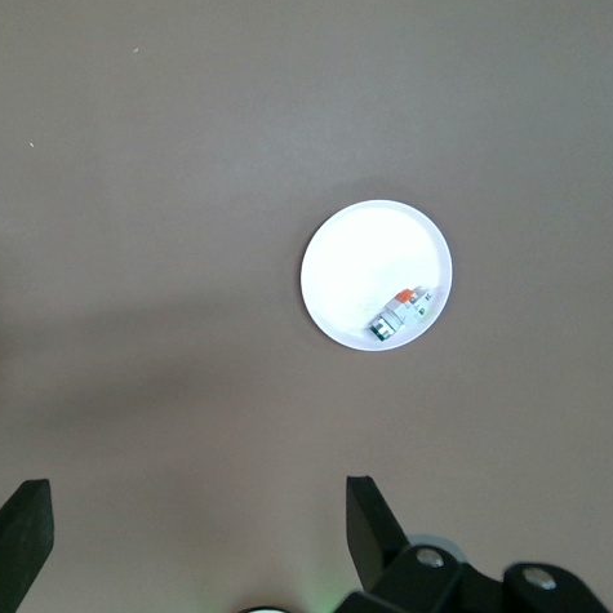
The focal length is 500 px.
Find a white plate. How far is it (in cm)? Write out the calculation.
Location: (377, 248)
Endpoints: (301, 275), (451, 275)
Span in pixels = 451 - 301 = 150 px
True span ≈ 18.5 cm
Distance from the camera = focal length * true span / span in pixels = 500 * 18.5 / 150 = 61.7 cm
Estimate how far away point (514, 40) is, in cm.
57.8
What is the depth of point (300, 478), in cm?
67.0
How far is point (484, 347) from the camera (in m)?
0.640
